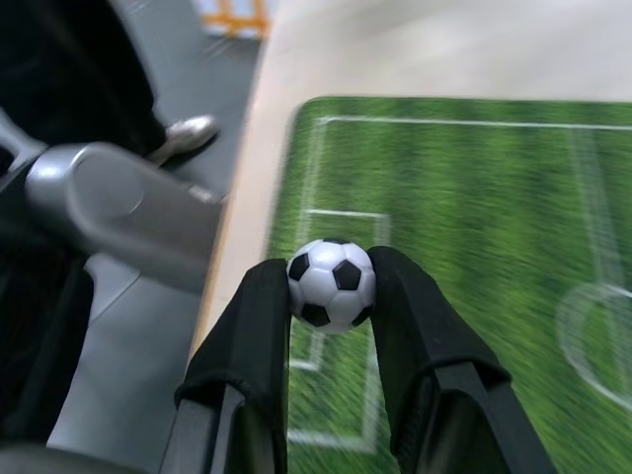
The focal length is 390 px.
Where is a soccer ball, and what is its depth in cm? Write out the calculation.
Pixel: (333, 282)
Edge pixels: (331, 241), (331, 332)
Apparent size = 332 − 241 = 91 px
True size ≈ 2.0 cm
Depth = focal length × true size ÷ apparent size = 390 × 2.0 ÷ 91 = 8.6 cm
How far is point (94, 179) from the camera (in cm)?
29.5
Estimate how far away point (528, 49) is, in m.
0.176
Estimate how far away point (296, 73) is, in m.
0.189
